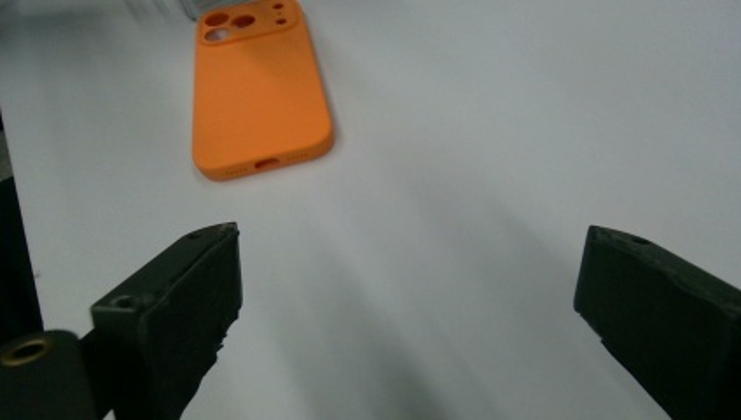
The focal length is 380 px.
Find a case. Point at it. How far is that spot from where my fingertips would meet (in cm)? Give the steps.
Where the fingertips would meet: at (400, 239), depth ≈ 11.2 cm
Case: at (257, 86), depth ≈ 22.1 cm
Ahead = object depth − fingertip depth = 22.1 − 11.2 = 10.9 cm
Right of the fingertips ≈ -7.4 cm
Down from the fingertips ≈ -8.1 cm
Straight-line distance = √(ahead² + right² + down²) = √(10.9² + (-7.4)² + (-8.1)²) = 15.5 cm
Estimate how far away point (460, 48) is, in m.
0.240
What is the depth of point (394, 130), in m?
0.208
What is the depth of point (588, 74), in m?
0.216
